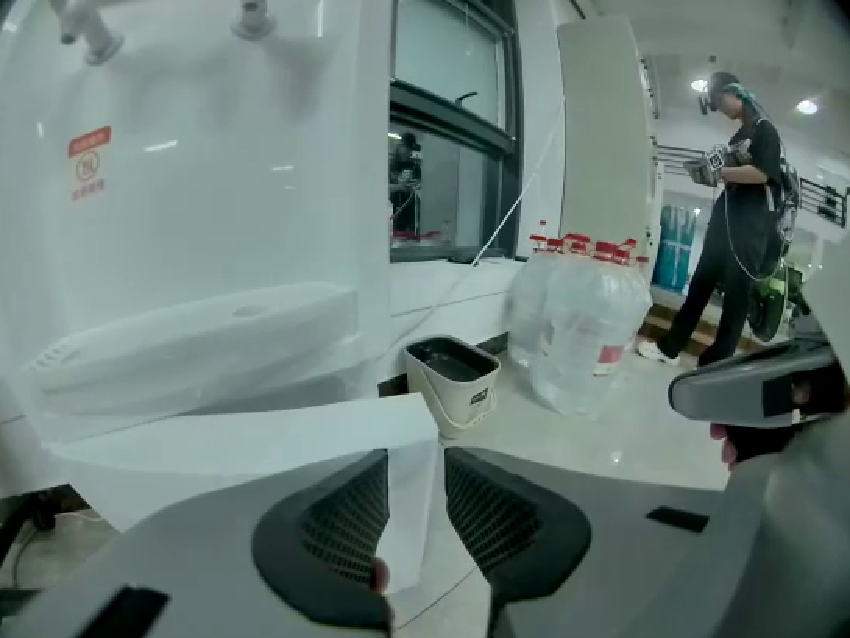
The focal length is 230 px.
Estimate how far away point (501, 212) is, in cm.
123.8
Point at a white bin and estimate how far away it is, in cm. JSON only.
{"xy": [463, 401], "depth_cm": 51.1}
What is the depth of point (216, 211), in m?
0.107
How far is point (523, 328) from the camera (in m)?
0.862
